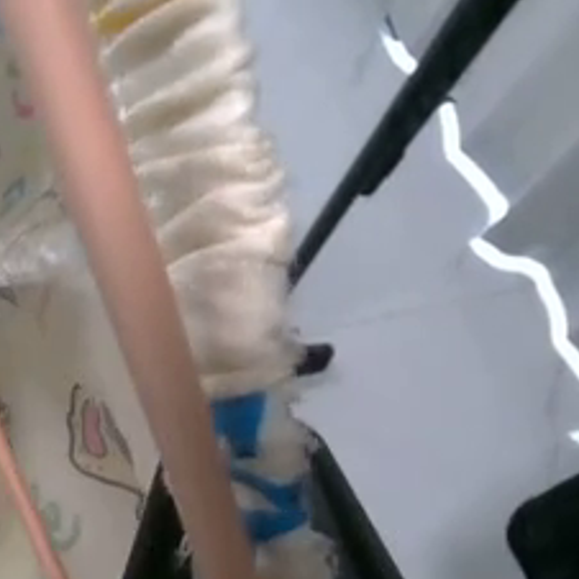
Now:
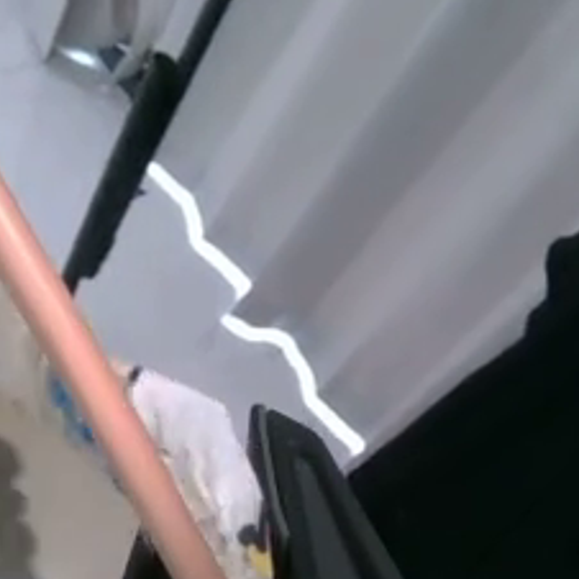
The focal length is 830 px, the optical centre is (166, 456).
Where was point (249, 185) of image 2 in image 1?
[524, 91]
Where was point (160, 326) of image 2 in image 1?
[407, 249]
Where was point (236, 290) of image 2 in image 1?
[491, 212]
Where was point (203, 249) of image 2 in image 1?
[459, 162]
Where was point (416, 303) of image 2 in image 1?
out of view
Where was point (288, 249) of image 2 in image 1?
[562, 169]
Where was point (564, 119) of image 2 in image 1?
out of view
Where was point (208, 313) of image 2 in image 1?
[458, 236]
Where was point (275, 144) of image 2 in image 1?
[566, 43]
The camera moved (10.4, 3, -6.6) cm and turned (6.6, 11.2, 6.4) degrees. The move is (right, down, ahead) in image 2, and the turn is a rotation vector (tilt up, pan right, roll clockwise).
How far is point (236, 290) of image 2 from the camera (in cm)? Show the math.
In image 1: (491, 212)
Lens distortion: small
With the camera's turn undone = (491, 212) rotated by (-6.6, -11.2, -6.4) degrees = (288, 299)
Parallax in x = 288 - 236 = 52 px
Pixels from centre = 288 - 166 = 122 px
Depth = (focal length * move right - pixels from centre * move ahead) / parallax = (830 * 10.4 - 122 * (-6.6)) / 52 = (8632 - (-805.2)) / 52 = 9437.2 / 52 = 181.5 cm
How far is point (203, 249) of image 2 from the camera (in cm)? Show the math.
In image 1: (459, 162)
Lens distortion: small
With the camera's turn undone = (459, 162) rotated by (-6.6, -11.2, -6.4) degrees = (253, 257)
Parallax in x = 253 - 203 = 50 px
Pixels from centre = 253 - 166 = 87 px
Depth = (focal length * move right - pixels from centre * move ahead) / parallax = (830 * 10.4 - 87 * (-6.6)) / 50 = (8632 - (-574.2)) / 50 = 9206.2 / 50 = 184.1 cm
